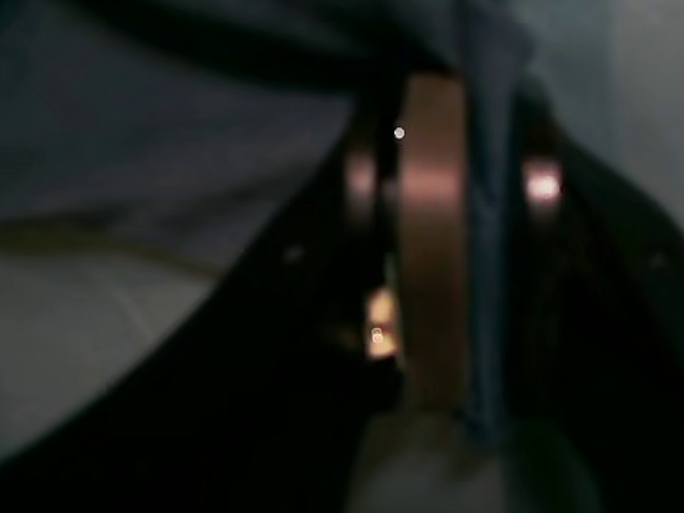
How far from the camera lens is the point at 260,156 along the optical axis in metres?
0.143

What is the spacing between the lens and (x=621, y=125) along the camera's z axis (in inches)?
4.60

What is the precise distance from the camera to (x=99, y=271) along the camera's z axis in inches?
7.11

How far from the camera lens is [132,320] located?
17.5cm

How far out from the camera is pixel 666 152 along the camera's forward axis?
0.113 m

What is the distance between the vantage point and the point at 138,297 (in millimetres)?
174

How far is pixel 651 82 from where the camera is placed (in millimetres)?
113

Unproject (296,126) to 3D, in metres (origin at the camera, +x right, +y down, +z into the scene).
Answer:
(-0.008, -0.023, 0.139)

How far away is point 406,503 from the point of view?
13.5 centimetres

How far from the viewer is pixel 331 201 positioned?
89 mm
